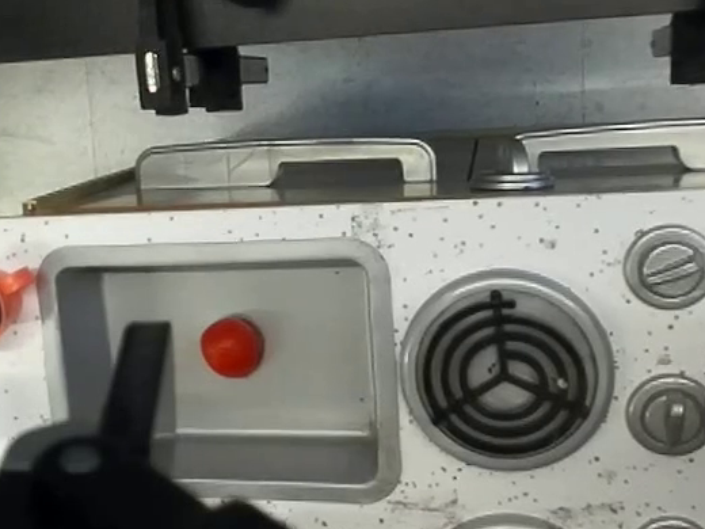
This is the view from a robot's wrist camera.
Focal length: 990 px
the spot at [544, 200] distance from viewpoint = 0.638 metres
distant one of the spot at [277, 528], the spot at [477, 501] = the spot at [477, 501]
the spot at [598, 521] z-depth = 0.676 metres
depth at the spot at [107, 520] = 0.101 metres
the spot at [227, 40] depth estimate = 0.513 metres
real distance the spot at [227, 40] to the spot at [598, 521] = 0.401 metres
camera-to-spot at [425, 83] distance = 1.182 metres
dist the spot at [107, 520] to the spot at [425, 83] = 1.113 metres
